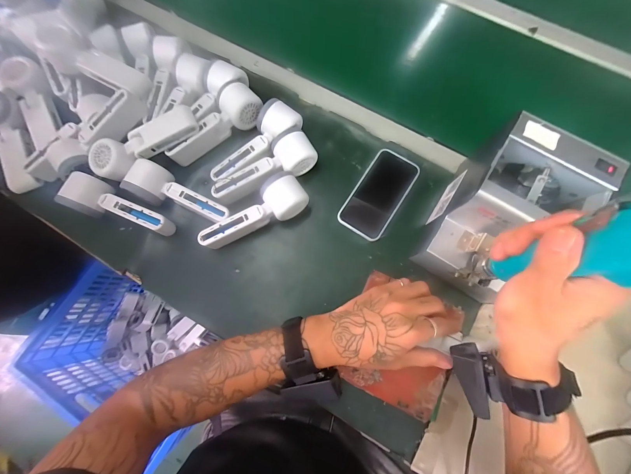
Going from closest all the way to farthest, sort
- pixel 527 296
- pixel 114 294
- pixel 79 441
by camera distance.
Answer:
pixel 527 296, pixel 79 441, pixel 114 294

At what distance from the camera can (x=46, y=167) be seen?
409mm

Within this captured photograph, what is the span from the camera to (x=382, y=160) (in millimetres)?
436

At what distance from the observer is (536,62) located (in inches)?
19.97

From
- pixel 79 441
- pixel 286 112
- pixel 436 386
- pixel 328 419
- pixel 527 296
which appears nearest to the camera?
pixel 527 296

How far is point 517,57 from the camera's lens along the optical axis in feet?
1.71

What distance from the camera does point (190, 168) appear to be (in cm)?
45.5

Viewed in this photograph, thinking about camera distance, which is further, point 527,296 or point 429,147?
point 429,147

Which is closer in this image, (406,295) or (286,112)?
(406,295)

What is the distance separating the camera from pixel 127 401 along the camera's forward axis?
0.28m

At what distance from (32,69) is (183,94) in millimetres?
236

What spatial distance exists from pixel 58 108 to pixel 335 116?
1.448 ft

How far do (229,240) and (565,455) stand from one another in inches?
16.51

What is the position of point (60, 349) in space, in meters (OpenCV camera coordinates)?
(-0.691, 0.305, 0.730)

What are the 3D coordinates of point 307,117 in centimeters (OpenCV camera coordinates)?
(-1.3, -20.2, 45.4)

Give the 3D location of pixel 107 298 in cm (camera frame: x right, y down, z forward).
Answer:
(-61.2, 18.0, 79.2)

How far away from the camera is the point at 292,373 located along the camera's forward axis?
29.8 centimetres

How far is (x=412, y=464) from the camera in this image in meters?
0.35

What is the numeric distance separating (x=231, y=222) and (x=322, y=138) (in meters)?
0.21

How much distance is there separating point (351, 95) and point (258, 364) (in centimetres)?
82.0

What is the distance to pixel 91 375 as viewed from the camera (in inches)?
30.25

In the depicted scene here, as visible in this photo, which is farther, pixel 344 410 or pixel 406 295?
pixel 344 410

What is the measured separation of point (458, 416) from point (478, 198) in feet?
0.94
